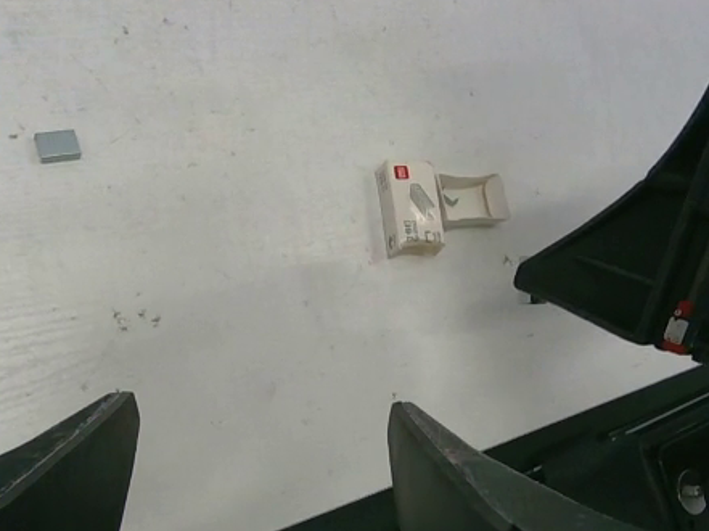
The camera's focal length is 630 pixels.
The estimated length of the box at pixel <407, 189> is two inches.
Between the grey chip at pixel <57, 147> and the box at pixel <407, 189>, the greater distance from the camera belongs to the box.
